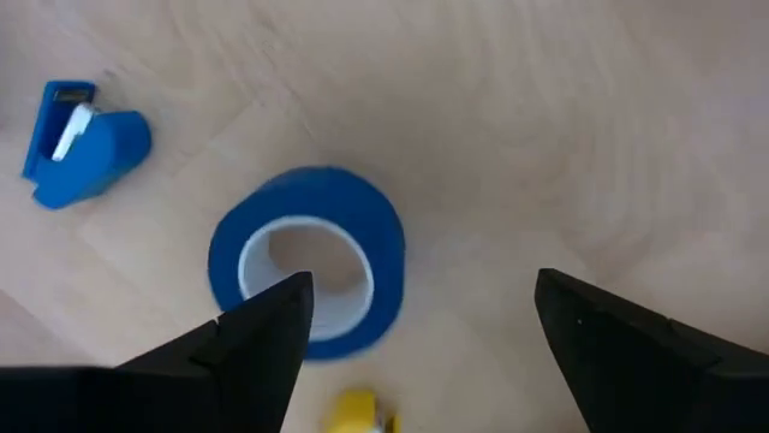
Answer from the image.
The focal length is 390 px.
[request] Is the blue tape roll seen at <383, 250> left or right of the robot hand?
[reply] Left
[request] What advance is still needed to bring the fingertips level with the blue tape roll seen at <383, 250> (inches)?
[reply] 0.5 in
